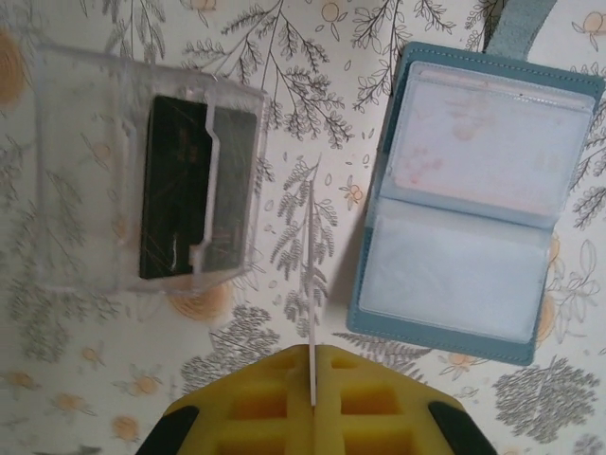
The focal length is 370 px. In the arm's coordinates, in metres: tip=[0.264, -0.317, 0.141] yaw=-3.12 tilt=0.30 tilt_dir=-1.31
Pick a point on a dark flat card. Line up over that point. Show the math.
Dark flat card: at (175, 190)
Where the gripper would land: (327, 251)
Error right in the picture: about -0.069 m
Error up in the picture: about 0.040 m
Picture right, in the arm's axes = (cos(yaw), sin(yaw)) = (cos(-3.12), sin(-3.12)) = (-1.000, -0.022)
Picture up, in the arm's axes = (-sin(yaw), cos(yaw)) = (0.022, -1.000)
Move = error right * picture right + error up * picture up = -0.069 * (-1.000, -0.022) + 0.040 * (0.022, -1.000) = (0.070, -0.038) m
Target = tip + move = (0.264, -0.317) + (0.070, -0.038) = (0.334, -0.355) m
Length of the move = sqrt(0.070^2 + (-0.038)^2) = 0.080 m
Lined up before the move (within 0.02 m)? 0.080 >= 0.02, so no
